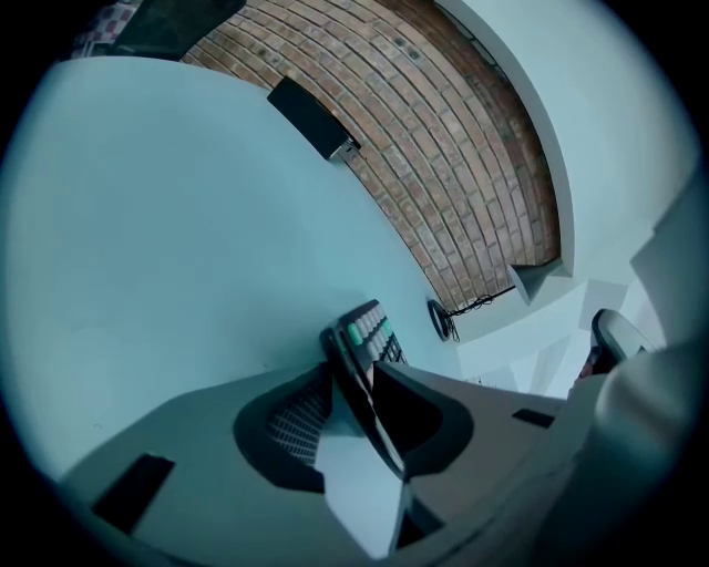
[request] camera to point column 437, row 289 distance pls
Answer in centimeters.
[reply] 74 cm
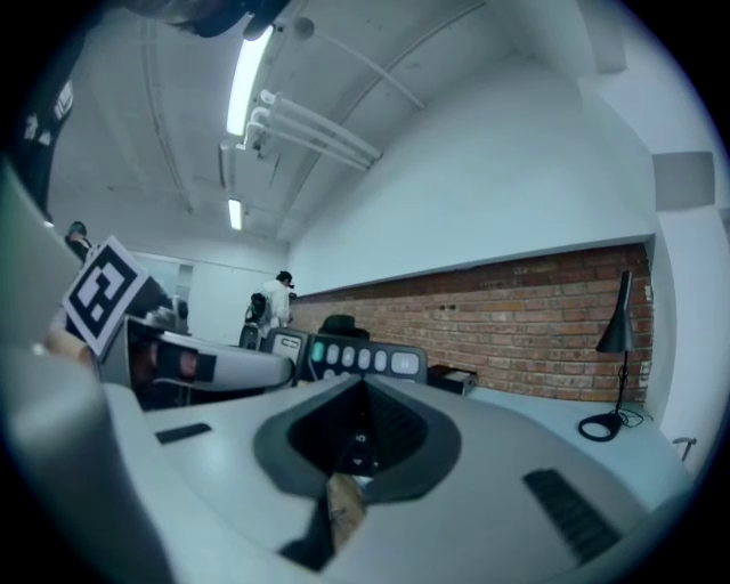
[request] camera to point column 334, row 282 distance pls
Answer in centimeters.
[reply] 190 cm
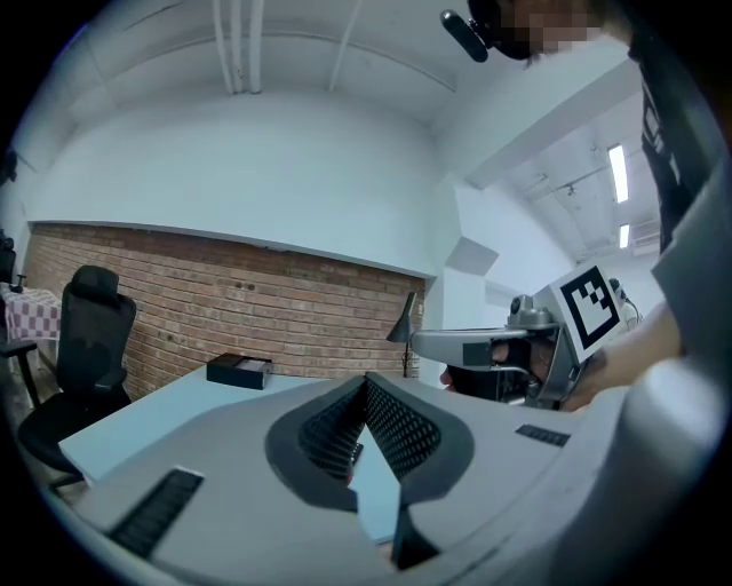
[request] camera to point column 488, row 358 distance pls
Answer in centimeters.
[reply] 11 cm
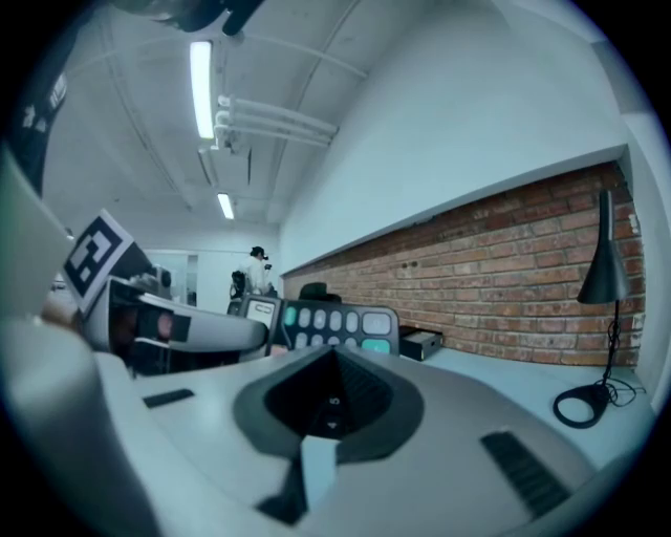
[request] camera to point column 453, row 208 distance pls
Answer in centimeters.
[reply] 58 cm
